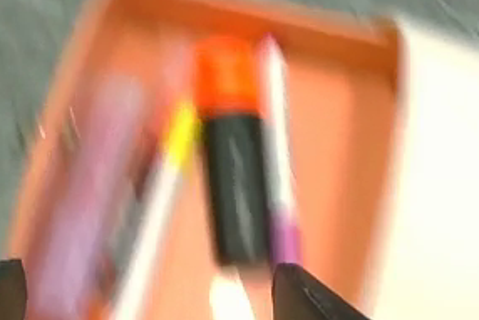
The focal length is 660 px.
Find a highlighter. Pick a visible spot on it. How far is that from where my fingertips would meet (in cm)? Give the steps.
Where the fingertips would meet: at (145, 277), depth ≈ 14.9 cm
Highlighter: at (228, 94), depth ≈ 29.8 cm
Forward = object depth - fingertip depth = 29.8 - 14.9 = 14.9 cm
Right of the fingertips ≈ 3.2 cm
Down from the fingertips ≈ -6.4 cm
Total distance = √(forward² + right² + down²) = √(14.9² + 3.2² + (-6.4)²) = 16.5 cm
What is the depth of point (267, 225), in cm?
27.8
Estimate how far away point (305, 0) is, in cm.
57.5
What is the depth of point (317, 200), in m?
0.293
